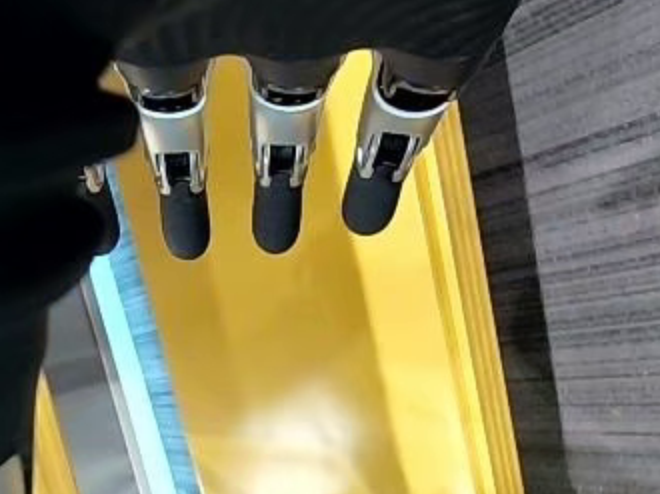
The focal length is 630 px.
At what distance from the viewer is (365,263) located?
524 millimetres

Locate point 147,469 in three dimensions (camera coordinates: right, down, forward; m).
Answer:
(-0.369, 0.446, 1.196)

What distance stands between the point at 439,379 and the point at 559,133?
250mm

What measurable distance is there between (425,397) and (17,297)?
1.548 feet

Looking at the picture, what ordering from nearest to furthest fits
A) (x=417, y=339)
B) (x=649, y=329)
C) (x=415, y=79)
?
(x=415, y=79), (x=417, y=339), (x=649, y=329)

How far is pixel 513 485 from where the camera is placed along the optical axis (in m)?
0.49

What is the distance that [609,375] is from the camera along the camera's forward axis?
590 millimetres

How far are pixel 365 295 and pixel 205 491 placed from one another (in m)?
0.44

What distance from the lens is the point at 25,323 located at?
0.06 metres

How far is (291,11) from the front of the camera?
80 mm

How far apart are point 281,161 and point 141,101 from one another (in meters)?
0.04

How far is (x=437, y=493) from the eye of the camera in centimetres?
50.9

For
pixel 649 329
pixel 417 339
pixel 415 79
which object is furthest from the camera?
pixel 649 329

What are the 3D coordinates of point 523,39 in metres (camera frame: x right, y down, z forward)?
(0.162, -0.174, 0.609)

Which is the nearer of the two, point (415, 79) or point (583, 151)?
point (415, 79)

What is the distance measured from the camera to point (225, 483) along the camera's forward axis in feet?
2.50

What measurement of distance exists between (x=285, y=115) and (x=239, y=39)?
0.06 meters

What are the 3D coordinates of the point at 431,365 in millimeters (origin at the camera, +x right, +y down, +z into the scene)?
(77, 91, 488)

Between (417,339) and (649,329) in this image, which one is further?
(649,329)

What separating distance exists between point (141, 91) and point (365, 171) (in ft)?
0.18

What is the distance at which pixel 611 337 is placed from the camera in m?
0.58

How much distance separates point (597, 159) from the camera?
1.898 ft
